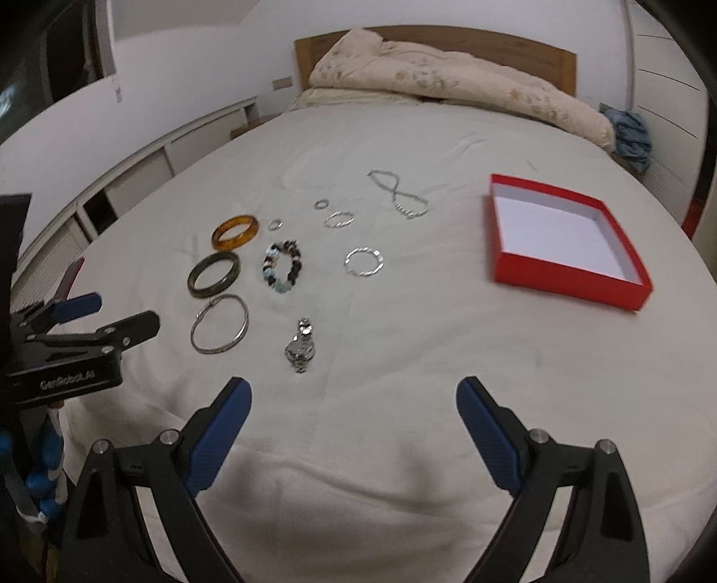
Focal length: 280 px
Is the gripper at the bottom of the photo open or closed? The gripper is open.
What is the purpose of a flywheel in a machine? A flywheel stores rotational energy and helps to keep the speed of the machine steady.
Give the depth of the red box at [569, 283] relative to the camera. 21.1 centimeters
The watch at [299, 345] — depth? 22.4 centimeters
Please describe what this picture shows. The picture shows several bracelets, rings, a watch and other jewellery laid out on a bed beside a red box, with robotic grippers in the foreground.
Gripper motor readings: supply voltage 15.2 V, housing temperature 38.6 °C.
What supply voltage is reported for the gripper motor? 15.2 V
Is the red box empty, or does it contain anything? The red box is empty.
